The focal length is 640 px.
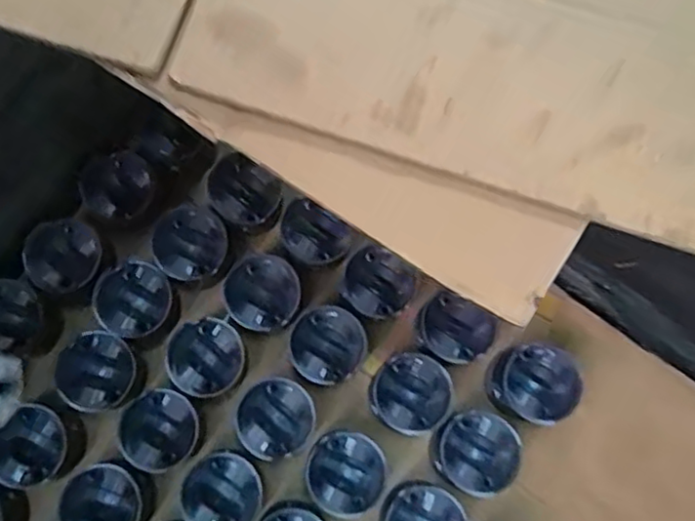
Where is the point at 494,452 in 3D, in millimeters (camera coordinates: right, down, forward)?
(168, 221, 754)

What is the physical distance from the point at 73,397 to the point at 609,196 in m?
0.588

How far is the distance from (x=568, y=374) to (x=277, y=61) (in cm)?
52.6

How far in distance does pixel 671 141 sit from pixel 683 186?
0.092ft

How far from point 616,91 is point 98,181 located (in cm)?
58.9

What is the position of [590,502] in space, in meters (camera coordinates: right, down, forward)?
(0.297, 0.298, 0.814)

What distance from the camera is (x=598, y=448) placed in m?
0.823

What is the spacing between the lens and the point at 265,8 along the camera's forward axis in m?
0.376

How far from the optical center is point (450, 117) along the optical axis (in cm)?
37.4

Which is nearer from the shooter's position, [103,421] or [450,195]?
[450,195]

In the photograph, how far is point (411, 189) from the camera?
1.205 ft

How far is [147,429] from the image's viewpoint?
28.45 inches

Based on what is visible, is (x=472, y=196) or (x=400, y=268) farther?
(x=400, y=268)

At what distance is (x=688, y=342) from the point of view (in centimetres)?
82.6

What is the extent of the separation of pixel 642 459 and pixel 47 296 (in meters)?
0.751

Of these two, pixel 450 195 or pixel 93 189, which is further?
pixel 93 189

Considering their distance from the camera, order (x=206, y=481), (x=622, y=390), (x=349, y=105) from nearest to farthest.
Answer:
(x=349, y=105) → (x=206, y=481) → (x=622, y=390)

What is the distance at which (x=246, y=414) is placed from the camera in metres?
0.743

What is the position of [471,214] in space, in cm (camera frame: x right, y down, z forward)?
(6.9, -2.6, 36.7)

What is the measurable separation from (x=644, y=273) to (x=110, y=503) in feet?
2.259

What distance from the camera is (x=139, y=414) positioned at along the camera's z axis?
71.6 centimetres

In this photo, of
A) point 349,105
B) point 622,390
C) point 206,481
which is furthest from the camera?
point 622,390

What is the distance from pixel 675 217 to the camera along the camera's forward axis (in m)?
0.369
